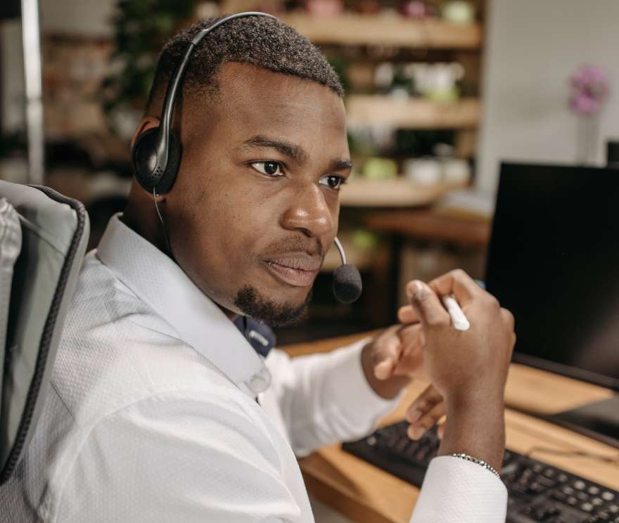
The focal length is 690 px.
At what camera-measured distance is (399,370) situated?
1.11 metres

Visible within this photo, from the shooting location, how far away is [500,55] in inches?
151

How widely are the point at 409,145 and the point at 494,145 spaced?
1.58 ft

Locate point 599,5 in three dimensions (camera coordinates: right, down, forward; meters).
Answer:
(1.42, -1.25, 3.38)

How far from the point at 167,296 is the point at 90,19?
5.93 meters

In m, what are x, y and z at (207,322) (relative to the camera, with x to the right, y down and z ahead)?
(-0.12, 0.07, 0.82)

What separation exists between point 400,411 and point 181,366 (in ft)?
2.14

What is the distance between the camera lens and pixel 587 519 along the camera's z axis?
854 mm

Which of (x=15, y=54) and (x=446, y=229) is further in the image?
(x=15, y=54)

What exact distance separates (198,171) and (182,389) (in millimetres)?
274

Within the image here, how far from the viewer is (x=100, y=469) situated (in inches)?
24.3

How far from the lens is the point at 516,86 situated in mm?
3787

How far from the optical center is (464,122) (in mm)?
3922

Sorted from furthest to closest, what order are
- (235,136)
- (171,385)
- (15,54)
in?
(15,54), (235,136), (171,385)

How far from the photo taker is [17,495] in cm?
67

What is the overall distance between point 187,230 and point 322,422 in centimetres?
48

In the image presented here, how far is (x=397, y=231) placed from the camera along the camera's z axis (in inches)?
133

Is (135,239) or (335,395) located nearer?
(135,239)

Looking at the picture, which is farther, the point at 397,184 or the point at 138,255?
the point at 397,184

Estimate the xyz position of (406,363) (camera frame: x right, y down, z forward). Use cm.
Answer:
(16, 16, 111)

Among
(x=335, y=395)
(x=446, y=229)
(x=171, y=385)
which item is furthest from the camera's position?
(x=446, y=229)

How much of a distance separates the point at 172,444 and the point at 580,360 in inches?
30.6

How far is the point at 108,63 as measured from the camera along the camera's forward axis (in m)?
3.79
